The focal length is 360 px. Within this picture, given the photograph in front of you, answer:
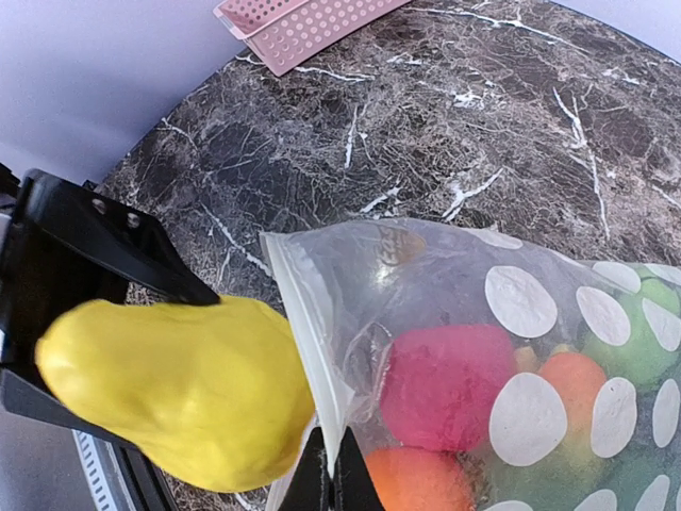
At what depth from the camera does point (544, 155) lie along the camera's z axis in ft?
0.886

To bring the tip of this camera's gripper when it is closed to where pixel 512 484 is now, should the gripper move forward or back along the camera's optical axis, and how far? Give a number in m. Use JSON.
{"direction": "forward", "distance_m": 0.056}

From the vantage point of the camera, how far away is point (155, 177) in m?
0.468

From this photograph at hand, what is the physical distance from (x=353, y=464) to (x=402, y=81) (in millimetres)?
386

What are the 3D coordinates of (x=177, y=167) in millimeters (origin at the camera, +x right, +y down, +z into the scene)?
(-208, -119, 453)

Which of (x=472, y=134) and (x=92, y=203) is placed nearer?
(x=92, y=203)

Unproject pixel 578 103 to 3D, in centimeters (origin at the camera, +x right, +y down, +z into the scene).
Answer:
(24.0, -14.7, 27.5)

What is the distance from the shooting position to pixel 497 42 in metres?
0.344

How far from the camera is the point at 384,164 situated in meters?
0.327

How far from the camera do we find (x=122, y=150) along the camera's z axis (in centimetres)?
57.9

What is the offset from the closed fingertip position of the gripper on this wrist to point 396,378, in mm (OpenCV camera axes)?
(33, 10, 82)

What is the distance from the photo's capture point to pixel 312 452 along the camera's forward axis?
7.7 centimetres

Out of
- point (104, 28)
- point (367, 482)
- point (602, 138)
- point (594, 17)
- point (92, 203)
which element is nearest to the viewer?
point (367, 482)

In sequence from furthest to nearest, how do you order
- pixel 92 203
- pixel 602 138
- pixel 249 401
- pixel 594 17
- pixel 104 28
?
pixel 104 28, pixel 594 17, pixel 602 138, pixel 92 203, pixel 249 401

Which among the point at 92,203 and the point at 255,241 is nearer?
the point at 92,203

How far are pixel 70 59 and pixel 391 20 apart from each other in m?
0.496

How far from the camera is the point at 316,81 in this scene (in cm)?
41.9

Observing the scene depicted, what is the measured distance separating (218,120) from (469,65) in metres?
0.331

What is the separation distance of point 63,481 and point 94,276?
395 millimetres

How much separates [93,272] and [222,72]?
49.9 centimetres

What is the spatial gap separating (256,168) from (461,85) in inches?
9.37

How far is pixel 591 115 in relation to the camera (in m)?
0.266

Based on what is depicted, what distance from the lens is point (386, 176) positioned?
32.0 cm

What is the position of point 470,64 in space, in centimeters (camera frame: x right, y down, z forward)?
(15.4, -21.1, 34.3)

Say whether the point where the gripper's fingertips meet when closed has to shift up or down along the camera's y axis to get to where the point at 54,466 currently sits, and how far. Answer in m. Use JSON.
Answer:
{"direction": "down", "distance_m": 0.223}

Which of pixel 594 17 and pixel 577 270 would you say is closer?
pixel 577 270

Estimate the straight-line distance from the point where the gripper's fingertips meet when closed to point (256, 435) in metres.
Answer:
0.021
